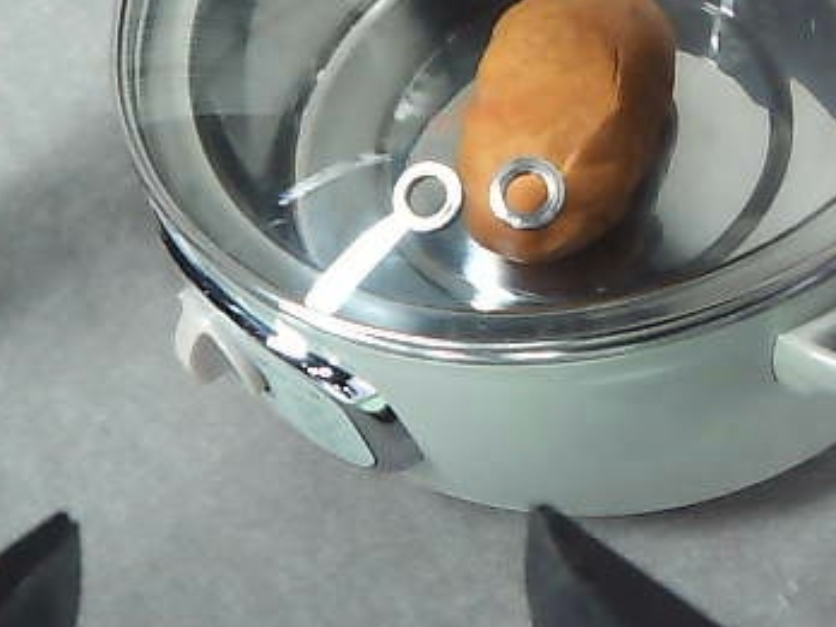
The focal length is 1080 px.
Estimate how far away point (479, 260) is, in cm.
35.3
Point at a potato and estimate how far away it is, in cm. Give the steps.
Location: (572, 109)
Opposite edges: (474, 81), (661, 158)
Apparent span = √((661 − 474)² + (158 − 81)²) = 202 px
Real span ≈ 6.0 cm
Distance from the camera = focal length × real span ÷ apparent span = 1080 × 6.0 ÷ 202 = 32.1 cm
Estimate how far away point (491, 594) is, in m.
0.349
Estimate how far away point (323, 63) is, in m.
0.399
